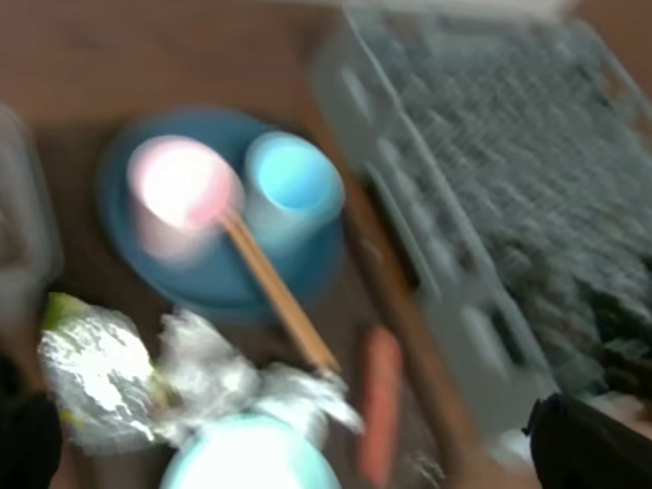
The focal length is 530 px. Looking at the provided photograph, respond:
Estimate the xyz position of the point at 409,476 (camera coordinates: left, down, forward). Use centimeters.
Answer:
(-6.9, 19.5, 44.8)

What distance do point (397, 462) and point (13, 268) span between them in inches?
13.67

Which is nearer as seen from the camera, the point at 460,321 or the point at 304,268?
the point at 304,268

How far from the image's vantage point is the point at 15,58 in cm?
47.5

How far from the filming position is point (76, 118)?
1.552 feet

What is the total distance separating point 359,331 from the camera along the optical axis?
49.5 cm

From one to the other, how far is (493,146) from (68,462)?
1.914ft

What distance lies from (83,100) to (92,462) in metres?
0.33

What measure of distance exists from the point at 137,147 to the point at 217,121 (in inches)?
3.16

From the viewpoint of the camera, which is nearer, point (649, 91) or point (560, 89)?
point (560, 89)

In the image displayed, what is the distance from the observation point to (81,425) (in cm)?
34.6

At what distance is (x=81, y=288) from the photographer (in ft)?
1.32

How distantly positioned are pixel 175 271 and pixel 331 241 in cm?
13.9

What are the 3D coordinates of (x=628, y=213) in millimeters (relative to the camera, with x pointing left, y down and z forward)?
(-414, -43, 740)

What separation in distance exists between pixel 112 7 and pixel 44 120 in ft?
0.59

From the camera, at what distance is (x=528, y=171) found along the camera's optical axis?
0.69 m

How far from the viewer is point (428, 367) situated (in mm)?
514

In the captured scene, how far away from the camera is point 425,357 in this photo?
51.7 centimetres

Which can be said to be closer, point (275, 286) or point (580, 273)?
point (275, 286)

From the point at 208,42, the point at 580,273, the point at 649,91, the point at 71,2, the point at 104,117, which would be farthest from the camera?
the point at 649,91

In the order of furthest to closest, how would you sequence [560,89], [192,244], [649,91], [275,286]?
[649,91]
[560,89]
[275,286]
[192,244]

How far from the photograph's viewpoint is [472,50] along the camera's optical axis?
71.9cm

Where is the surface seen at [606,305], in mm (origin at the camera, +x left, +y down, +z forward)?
(-209, 46, 405)
